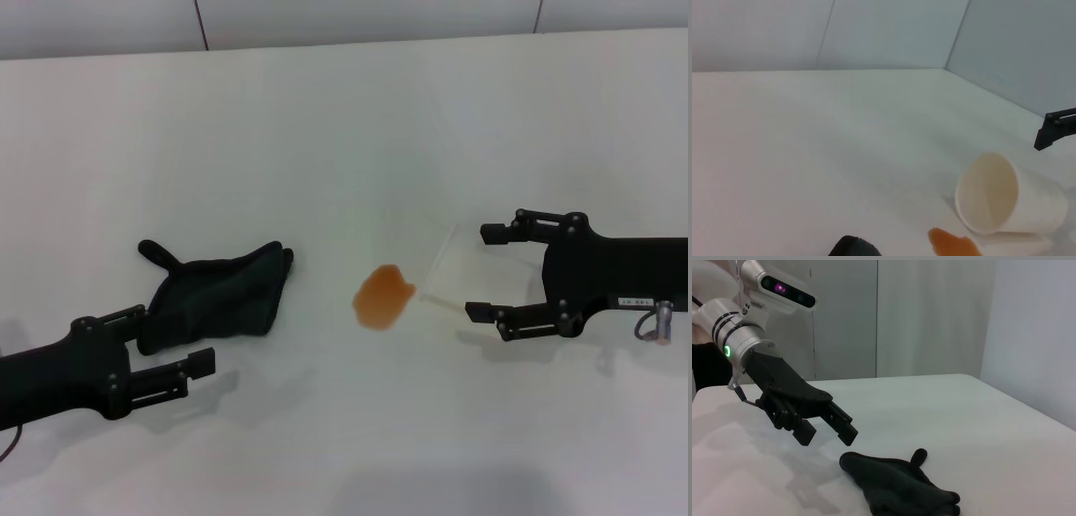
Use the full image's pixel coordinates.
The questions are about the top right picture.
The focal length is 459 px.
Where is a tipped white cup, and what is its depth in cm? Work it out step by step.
Pixel: (1008, 196)
Endpoints: (958, 179), (1057, 227)
Size in the image = √((1057 − 958)² + (227 − 179)²) = 110 px
Actual size ≈ 10.5 cm
Depth = focal length × actual size ÷ size in the image = 459 × 10.5 ÷ 110 = 43.8 cm
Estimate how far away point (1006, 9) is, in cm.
93.0
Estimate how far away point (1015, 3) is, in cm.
91.8
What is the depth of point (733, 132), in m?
0.407
